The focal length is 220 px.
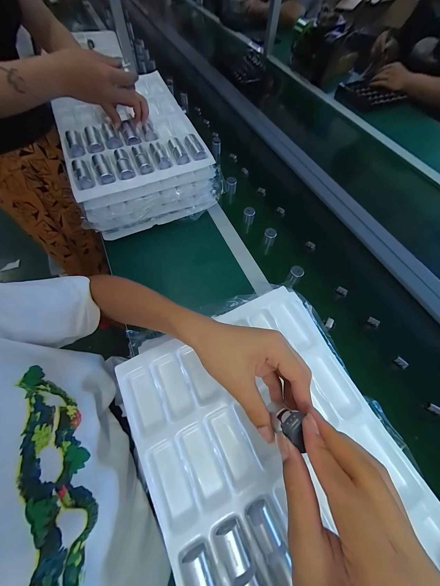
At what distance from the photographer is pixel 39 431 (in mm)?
226

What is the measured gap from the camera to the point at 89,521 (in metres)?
0.222

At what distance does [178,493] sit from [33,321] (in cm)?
29.1

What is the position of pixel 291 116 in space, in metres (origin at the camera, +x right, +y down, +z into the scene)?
(0.405, -1.000, 1.249)

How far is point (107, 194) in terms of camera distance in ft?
1.578

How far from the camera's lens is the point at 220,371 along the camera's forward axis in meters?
0.228

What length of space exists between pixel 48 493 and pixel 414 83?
4.988ft

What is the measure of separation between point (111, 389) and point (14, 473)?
0.665ft

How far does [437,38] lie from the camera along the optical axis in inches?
35.27

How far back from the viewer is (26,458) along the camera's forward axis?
0.207 meters

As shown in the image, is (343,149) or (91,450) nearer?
(91,450)

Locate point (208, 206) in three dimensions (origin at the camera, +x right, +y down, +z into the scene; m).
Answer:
(-0.032, -0.242, 0.615)

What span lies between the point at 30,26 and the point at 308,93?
1.082 meters

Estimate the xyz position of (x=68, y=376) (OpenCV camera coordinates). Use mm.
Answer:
(-210, 115, 304)

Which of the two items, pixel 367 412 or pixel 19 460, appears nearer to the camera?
pixel 19 460

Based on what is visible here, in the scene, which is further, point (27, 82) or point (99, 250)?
point (99, 250)

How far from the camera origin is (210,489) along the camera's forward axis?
0.290 m

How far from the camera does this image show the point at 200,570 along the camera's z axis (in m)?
0.239

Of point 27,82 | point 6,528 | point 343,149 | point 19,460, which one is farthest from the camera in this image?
point 343,149

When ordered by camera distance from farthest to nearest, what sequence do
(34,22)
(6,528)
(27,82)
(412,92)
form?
(412,92) → (34,22) → (27,82) → (6,528)

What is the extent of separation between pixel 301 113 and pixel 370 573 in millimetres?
1627

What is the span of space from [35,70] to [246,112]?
3.367 feet

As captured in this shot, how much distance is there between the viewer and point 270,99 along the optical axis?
1.099 meters
